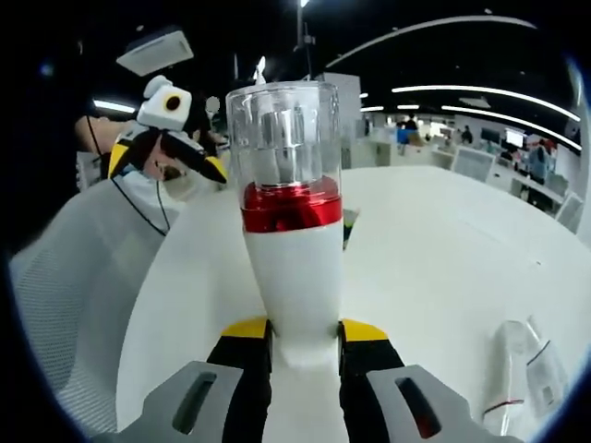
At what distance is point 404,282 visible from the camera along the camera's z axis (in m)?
0.191

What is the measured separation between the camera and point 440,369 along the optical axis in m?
0.096

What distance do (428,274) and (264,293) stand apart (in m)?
0.202

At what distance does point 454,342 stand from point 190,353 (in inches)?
9.21

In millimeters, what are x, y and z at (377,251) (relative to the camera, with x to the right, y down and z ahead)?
(93, 29, 248)

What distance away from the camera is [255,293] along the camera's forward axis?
194 mm

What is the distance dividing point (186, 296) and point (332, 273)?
19.8 centimetres

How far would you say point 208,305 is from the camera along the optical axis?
177mm

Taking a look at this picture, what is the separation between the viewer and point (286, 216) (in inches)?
2.44

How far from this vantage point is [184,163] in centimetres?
23.2

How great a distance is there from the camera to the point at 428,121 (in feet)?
13.364

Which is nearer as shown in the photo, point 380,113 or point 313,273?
point 313,273

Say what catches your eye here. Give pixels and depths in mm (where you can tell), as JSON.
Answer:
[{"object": "clear tube", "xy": [513, 371]}, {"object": "white pump bottle", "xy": [291, 249], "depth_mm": 66}]

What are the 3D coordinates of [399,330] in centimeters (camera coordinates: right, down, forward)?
(8.0, 8.8, 14.0)

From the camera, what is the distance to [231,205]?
1.470ft

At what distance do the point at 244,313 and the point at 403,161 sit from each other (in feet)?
9.641

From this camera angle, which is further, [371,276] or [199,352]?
[371,276]

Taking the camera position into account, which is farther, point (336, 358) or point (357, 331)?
point (336, 358)
